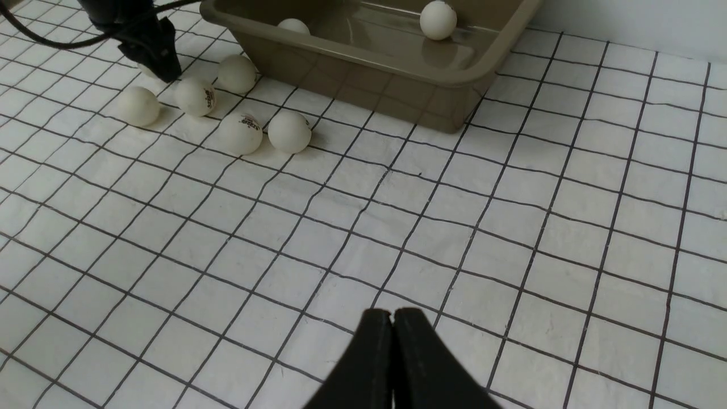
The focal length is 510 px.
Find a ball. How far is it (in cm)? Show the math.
Position in the image: (288, 131)
Endpoints: (269, 122), (309, 142)
Size in the image = sqrt((309 - 269)^2 + (142 - 122)^2) = 45 px
Real size ≈ 4.2 cm
Depth = focal length * real size / size in the image = 510 * 4.2 / 45 = 47.6 cm
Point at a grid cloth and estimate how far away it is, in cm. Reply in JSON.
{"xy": [200, 262], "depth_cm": 44.1}
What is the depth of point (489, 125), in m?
0.503
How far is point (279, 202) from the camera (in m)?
0.473
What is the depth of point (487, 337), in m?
0.370
